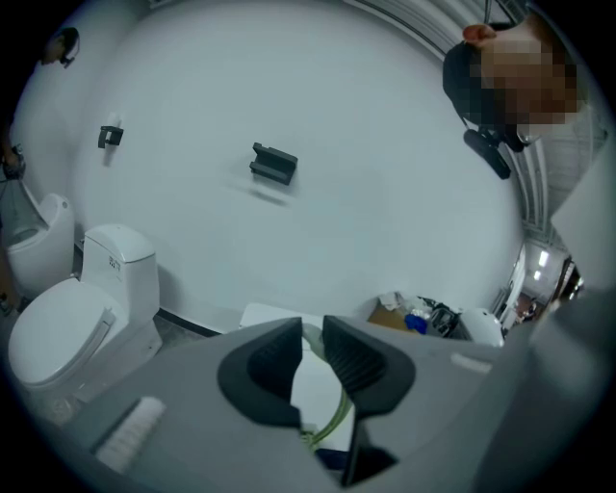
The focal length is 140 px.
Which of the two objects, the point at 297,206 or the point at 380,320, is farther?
the point at 380,320

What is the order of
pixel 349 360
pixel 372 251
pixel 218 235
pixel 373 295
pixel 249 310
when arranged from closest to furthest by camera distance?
pixel 349 360
pixel 249 310
pixel 218 235
pixel 372 251
pixel 373 295

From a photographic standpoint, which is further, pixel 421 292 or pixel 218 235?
pixel 421 292

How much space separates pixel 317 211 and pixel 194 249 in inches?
24.72

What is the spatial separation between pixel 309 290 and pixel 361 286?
29.1cm

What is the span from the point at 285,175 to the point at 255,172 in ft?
0.507

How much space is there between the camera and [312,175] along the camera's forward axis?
581 millimetres

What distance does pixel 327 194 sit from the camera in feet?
2.003

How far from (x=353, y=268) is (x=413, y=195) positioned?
0.502 meters

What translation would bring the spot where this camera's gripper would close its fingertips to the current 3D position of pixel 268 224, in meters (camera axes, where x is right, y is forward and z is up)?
(-0.203, 0.509, 0.147)

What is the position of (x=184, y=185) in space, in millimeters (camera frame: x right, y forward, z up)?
(-594, 513, 281)

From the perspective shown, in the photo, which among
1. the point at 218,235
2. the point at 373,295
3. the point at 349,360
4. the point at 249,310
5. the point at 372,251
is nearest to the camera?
the point at 349,360

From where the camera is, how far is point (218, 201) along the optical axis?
562mm

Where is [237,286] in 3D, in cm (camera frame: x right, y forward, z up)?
(-38.7, 68.3, -21.0)

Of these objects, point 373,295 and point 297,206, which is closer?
point 297,206

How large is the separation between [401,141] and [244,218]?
85.2 centimetres

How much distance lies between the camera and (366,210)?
65.0 cm

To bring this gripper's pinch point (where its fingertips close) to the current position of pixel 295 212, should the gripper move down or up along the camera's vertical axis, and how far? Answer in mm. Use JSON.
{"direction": "up", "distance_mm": 200}

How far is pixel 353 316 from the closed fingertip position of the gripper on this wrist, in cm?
85.7

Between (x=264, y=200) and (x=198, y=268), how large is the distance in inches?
19.29

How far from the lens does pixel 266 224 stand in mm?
618

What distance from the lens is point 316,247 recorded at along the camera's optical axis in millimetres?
675

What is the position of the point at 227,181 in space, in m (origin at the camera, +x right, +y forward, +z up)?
(-0.366, 0.543, 0.279)

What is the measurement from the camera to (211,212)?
569 mm

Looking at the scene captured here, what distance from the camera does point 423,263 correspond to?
2.550 feet

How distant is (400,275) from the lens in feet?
2.566

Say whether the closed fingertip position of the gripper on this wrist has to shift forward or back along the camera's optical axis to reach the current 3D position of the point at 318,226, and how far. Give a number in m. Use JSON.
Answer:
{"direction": "forward", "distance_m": 0.538}
